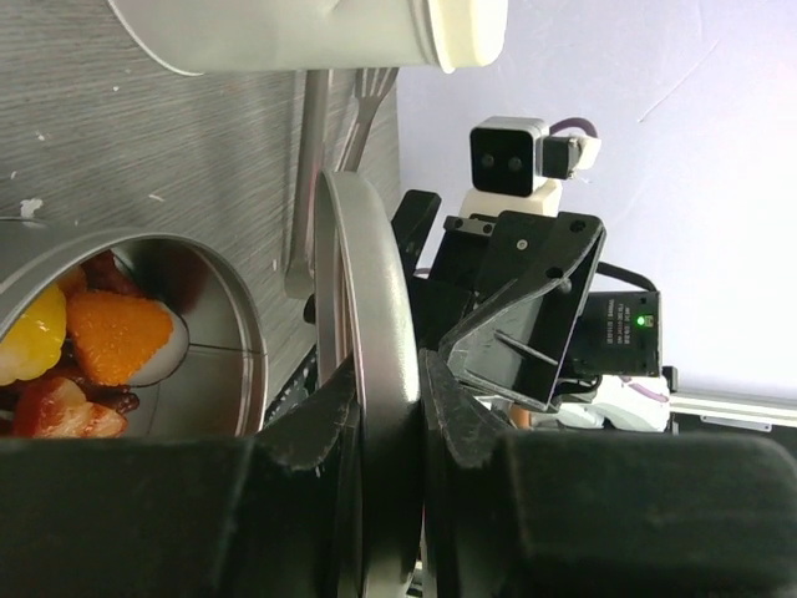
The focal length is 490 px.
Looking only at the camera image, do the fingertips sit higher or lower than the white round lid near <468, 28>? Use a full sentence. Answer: In the camera image, the fingertips appear lower than the white round lid near <468, 28>.
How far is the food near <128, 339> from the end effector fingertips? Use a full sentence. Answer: The food near <128, 339> sits 9.6 cm from the gripper's fingertips.
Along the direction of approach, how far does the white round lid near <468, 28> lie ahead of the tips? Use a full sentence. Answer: Counting only the direction the gripper points, the white round lid near <468, 28> is ahead of the jaw tips by 11.8 cm.
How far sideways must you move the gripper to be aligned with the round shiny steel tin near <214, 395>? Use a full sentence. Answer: Compared with the fingertips, the round shiny steel tin near <214, 395> sits off to the side by 8.6 cm to the left.
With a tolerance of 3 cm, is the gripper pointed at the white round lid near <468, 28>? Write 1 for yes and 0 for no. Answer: 0
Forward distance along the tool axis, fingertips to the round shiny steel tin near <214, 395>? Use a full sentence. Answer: The axial distance from the jaws to the round shiny steel tin near <214, 395> is 3.2 cm.
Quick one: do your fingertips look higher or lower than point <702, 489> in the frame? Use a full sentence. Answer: The fingertips are higher in the frame.
